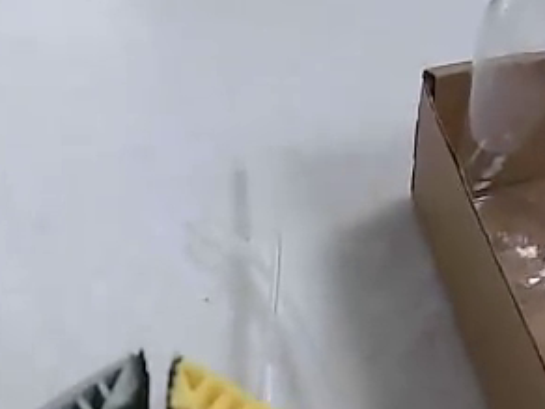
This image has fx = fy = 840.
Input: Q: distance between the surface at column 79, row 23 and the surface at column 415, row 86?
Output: about 0.136 meters
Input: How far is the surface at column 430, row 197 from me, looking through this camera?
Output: about 0.247 meters
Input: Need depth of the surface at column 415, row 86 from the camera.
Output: about 0.302 meters
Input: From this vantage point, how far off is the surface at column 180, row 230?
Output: about 0.263 meters
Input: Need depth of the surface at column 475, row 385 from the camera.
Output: about 0.227 meters
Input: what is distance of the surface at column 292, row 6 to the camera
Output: about 0.336 meters
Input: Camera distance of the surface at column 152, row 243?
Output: about 0.260 meters
